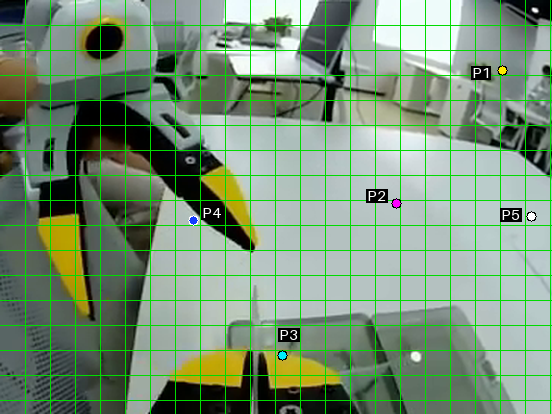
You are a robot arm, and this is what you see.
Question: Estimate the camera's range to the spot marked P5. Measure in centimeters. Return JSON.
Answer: {"result_cm": 55.2}

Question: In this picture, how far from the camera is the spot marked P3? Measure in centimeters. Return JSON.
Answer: {"result_cm": 10.3}

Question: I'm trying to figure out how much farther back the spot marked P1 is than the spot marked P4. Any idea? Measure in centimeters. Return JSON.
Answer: {"result_cm": 400.3}

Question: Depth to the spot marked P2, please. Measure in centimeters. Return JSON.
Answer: {"result_cm": 50.9}

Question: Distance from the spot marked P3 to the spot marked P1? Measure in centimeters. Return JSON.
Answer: {"result_cm": 652.7}

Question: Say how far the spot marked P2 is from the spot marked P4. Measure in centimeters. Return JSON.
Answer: {"result_cm": 32.6}

